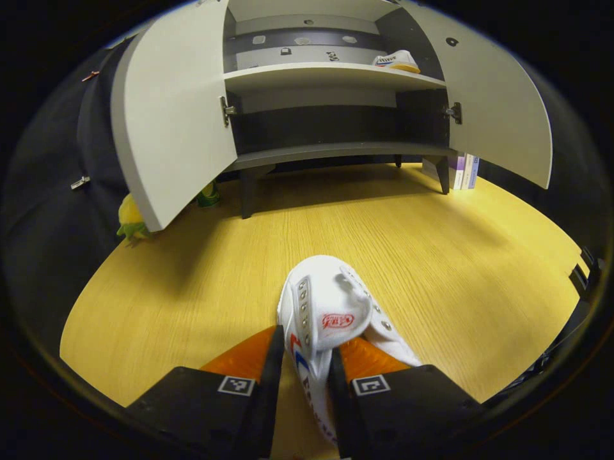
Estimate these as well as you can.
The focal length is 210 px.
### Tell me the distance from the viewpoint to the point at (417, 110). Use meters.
approx. 0.406 meters

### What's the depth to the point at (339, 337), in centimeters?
approx. 11.3 centimeters

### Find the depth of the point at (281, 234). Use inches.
approx. 13.1 inches

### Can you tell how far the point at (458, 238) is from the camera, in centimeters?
approx. 27.1 centimeters

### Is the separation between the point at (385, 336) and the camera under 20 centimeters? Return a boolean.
true

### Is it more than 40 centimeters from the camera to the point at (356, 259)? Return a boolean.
false

